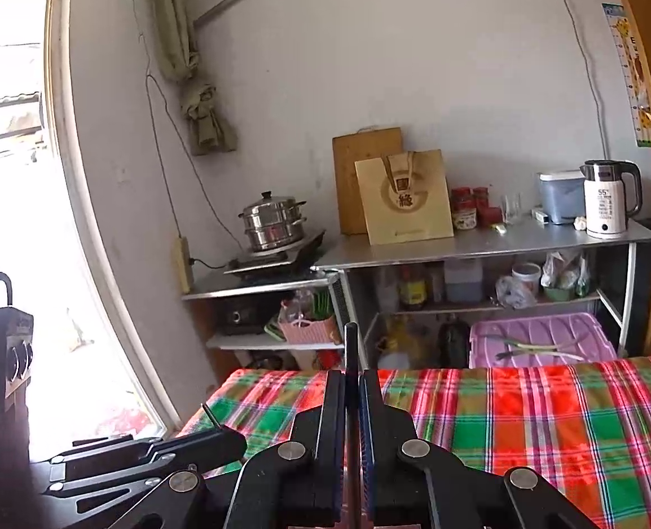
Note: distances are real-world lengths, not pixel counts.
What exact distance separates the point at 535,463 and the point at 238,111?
1754 mm

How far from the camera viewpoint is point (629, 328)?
859 millimetres

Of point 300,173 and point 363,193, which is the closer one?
point 363,193

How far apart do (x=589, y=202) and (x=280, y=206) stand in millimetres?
1115

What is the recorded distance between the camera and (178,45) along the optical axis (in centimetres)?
126.5

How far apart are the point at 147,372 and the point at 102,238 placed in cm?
58.4

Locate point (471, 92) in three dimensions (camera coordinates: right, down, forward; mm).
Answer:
(582, -719, 1210)

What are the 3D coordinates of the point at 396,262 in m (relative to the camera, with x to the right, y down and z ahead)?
(0.225, -0.008, 1.087)

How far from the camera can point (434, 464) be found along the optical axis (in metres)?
0.067

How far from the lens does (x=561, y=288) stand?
3.819 ft

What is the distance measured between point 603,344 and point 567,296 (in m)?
0.290

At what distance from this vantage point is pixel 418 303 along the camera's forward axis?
143.1 cm

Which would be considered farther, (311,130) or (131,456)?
(311,130)

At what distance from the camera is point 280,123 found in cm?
154.0

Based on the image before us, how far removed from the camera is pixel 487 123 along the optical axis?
122.7 centimetres

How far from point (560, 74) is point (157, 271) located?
6.096ft

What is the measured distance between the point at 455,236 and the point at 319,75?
0.933 metres

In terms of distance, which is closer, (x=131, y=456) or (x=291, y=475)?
(x=291, y=475)

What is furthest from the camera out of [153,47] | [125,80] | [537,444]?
[153,47]

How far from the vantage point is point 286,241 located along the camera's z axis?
1371 mm

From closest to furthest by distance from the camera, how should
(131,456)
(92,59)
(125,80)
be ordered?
(131,456), (92,59), (125,80)

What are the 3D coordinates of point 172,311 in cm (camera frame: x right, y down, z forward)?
(-65.6, 18.9, 137.4)

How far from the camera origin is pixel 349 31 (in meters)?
1.296
